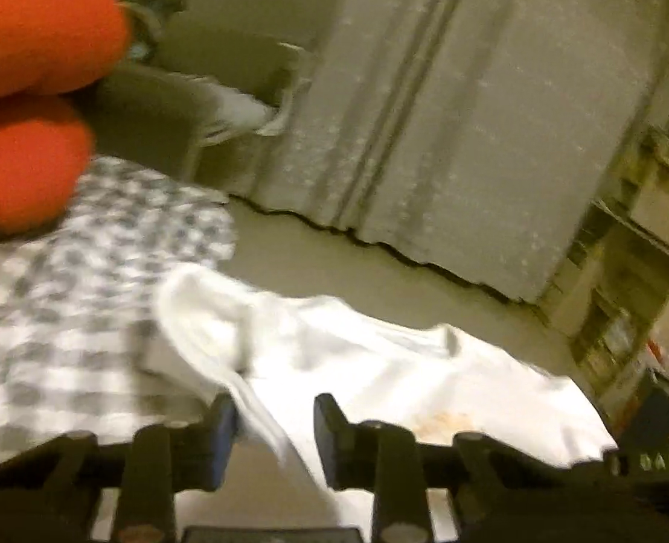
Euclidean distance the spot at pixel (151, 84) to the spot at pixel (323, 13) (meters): 1.001
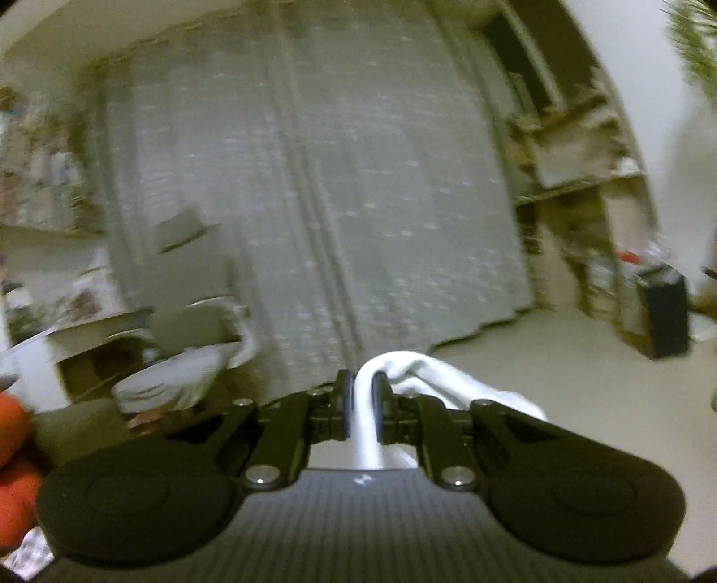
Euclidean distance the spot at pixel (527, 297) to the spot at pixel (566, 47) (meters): 1.552
